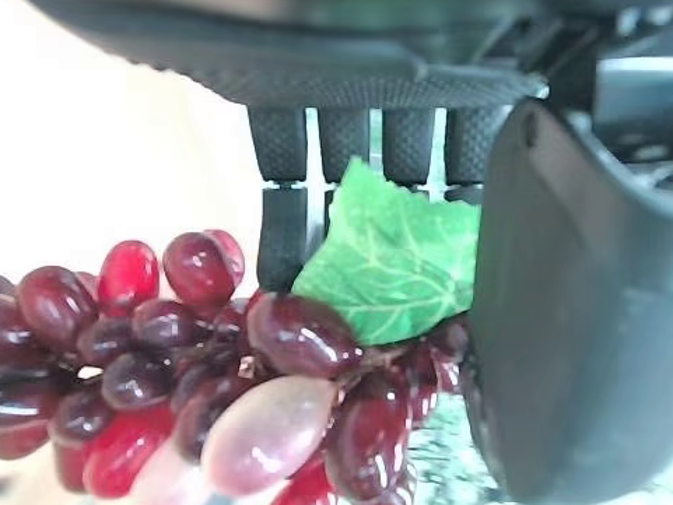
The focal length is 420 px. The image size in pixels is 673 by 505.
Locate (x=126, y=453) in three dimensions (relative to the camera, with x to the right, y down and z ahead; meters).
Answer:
(-0.059, 0.057, 0.128)

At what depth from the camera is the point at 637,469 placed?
0.220ft

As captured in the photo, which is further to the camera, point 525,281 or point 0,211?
point 0,211

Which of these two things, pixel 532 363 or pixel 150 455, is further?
pixel 150 455

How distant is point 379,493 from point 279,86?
0.088 meters

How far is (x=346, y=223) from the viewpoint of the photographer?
0.113 meters

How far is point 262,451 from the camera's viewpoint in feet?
0.314

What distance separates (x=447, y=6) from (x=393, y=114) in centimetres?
7.7

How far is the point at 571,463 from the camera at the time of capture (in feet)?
0.224

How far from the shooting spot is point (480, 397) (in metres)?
0.087

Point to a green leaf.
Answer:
(392, 263)

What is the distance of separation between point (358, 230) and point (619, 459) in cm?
7.2

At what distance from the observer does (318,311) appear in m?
0.111

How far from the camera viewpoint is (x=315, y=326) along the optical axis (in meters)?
0.108

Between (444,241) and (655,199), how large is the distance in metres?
0.060

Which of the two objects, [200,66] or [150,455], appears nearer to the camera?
[200,66]

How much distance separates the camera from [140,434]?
128 millimetres

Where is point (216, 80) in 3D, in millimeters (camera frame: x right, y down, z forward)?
(-19, -28, 69)
